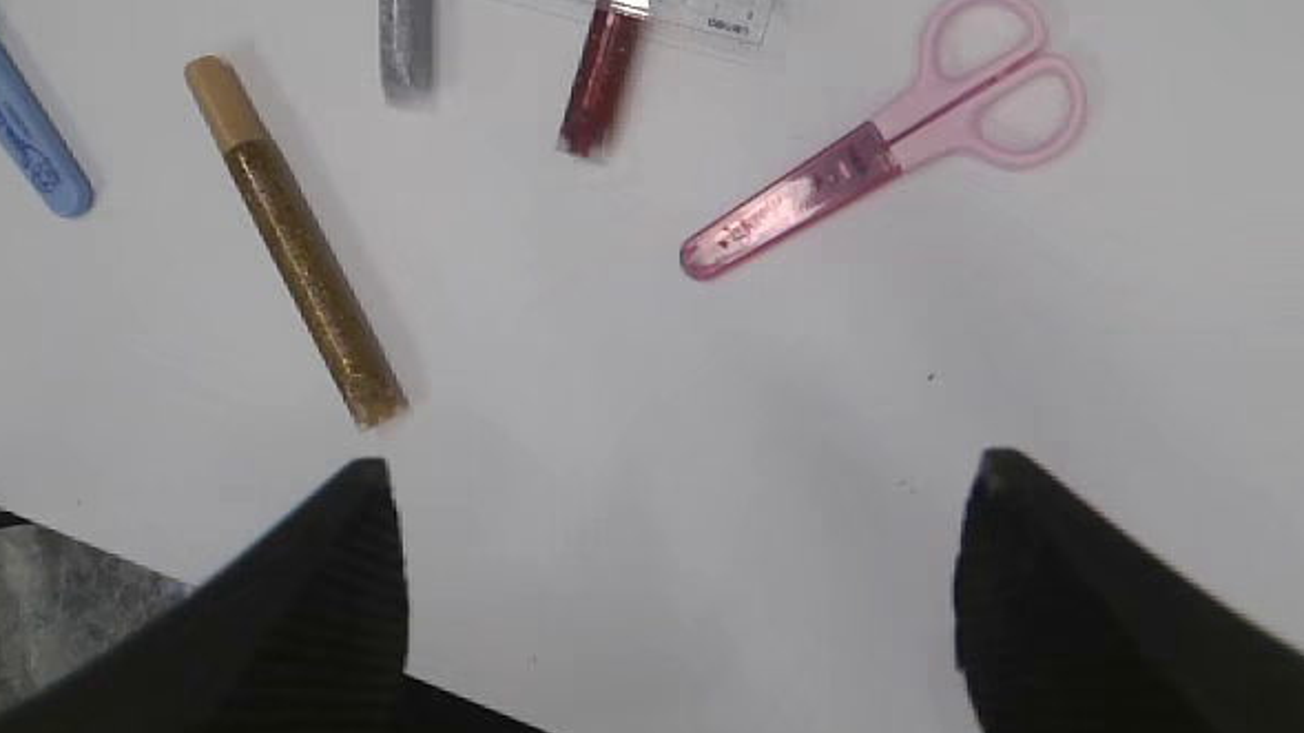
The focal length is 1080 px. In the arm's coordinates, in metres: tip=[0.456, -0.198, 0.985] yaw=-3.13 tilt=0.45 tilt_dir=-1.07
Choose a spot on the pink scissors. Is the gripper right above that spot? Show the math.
Pink scissors: pixel (891, 167)
Where the gripper would land: (815, 323)
Error right in the picture: about 0.022 m
Error up in the picture: about 0.046 m
Picture right, in the arm's axes = (cos(yaw), sin(yaw)) = (cos(-3.13), sin(-3.13)) = (-1.000, -0.012)
Picture up, in the arm's axes = (-sin(yaw), cos(yaw)) = (0.012, -1.000)
Move = error right * picture right + error up * picture up = 0.022 * (-1.000, -0.012) + 0.046 * (0.012, -1.000) = (-0.021, -0.046) m
Target = tip + move = (0.456, -0.198) + (-0.021, -0.046) = (0.435, -0.244) m
Distance to move = sqrt((-0.021)^2 + (-0.046)^2) = 0.051 m
Lined up (within 0.02 m)? 0.051 >= 0.02, so no
